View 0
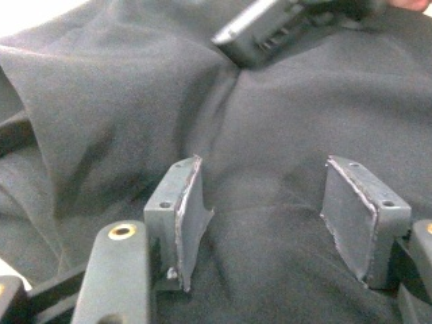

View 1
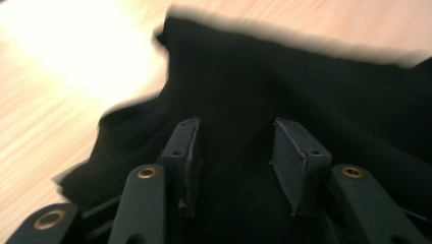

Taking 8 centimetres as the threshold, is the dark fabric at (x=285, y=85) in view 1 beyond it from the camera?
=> yes
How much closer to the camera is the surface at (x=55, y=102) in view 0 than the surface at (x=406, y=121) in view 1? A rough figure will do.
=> 5 centimetres
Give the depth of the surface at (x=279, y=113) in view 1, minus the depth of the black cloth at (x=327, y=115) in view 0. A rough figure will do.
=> 3 centimetres
